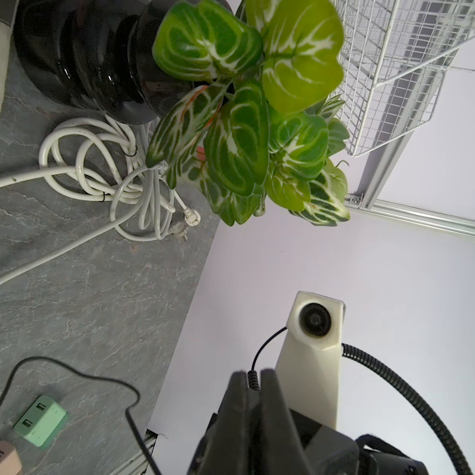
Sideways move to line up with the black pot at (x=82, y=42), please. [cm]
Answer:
12.7 to the left
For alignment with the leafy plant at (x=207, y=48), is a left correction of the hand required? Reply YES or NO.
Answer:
YES
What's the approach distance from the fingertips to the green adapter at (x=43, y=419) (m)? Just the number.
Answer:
0.129
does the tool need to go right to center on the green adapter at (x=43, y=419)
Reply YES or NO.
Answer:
NO
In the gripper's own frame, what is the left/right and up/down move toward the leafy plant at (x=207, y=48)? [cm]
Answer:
1.7 to the left and 10.3 up
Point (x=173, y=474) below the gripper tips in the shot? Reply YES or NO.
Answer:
YES
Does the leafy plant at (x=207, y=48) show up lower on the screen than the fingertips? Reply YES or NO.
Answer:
NO
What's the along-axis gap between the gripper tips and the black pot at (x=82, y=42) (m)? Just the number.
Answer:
0.185
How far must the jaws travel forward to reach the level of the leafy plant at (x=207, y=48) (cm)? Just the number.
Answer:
7.8
